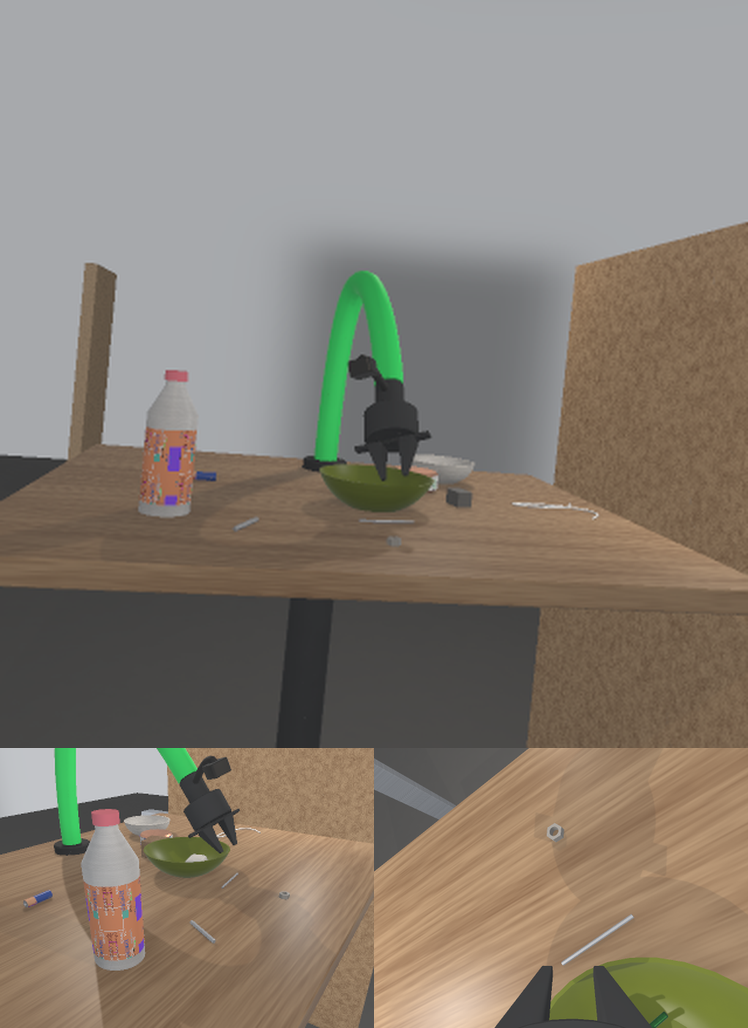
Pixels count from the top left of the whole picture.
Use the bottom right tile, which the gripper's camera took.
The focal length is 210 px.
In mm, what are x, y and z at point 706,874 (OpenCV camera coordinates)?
(121, -11, 174)

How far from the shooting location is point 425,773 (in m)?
1.527

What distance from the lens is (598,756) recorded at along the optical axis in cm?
22.4

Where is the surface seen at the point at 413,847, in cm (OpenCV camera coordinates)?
(-21.6, -6.0, 31.8)

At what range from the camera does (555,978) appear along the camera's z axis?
21.2 centimetres

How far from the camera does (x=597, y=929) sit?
203 mm

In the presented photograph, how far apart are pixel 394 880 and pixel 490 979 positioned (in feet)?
0.716

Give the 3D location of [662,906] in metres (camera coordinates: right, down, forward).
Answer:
(0.088, 0.016, 0.184)

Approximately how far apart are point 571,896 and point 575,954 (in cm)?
5.6

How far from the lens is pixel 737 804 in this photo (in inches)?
6.73

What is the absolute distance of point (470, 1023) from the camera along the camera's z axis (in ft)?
0.797

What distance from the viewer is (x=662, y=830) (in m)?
0.191

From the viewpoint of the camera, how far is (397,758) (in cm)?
168.2

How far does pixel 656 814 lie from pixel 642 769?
0.164 ft

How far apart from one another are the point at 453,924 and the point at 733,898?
0.291m

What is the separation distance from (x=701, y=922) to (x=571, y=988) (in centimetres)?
11.6

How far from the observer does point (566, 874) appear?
0.725 feet

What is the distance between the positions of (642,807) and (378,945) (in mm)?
392
